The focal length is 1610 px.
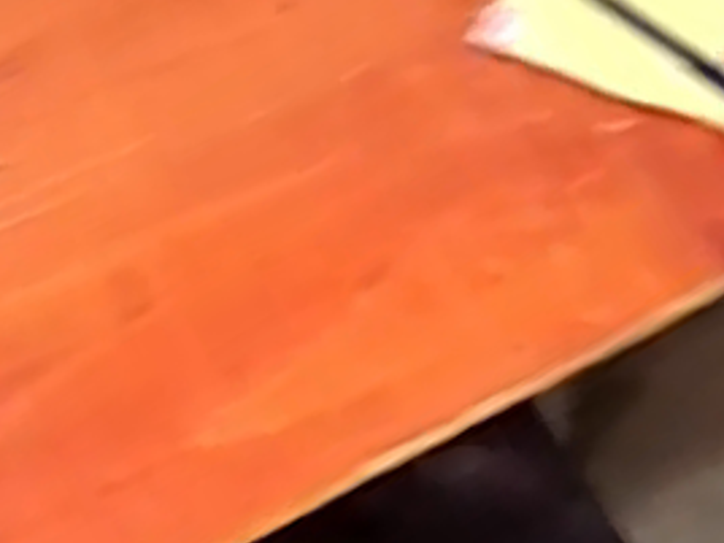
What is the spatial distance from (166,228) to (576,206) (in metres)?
0.21

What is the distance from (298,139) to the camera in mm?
863

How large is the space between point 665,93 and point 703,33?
0.157 ft

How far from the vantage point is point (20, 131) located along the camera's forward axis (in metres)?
0.87

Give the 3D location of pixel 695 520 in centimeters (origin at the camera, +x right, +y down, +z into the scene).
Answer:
(29.1, 21.6, 140.5)

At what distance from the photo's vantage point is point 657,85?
34.48 inches

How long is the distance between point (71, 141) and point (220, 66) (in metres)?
0.09

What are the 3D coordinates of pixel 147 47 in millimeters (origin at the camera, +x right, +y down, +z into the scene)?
(-119, -125, 894)

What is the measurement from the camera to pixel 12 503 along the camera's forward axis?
0.76m

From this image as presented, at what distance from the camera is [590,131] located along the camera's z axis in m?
0.85

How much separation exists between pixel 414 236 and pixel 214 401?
0.13 metres

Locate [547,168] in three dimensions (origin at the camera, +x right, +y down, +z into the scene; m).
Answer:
(0.097, -0.054, 0.836)

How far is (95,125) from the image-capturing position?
0.87 m

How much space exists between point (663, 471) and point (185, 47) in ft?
2.30

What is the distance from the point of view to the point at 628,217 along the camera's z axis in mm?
816

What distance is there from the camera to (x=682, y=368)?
144.6 centimetres

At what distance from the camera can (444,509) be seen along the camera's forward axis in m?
1.13

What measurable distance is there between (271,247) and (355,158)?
0.07 m
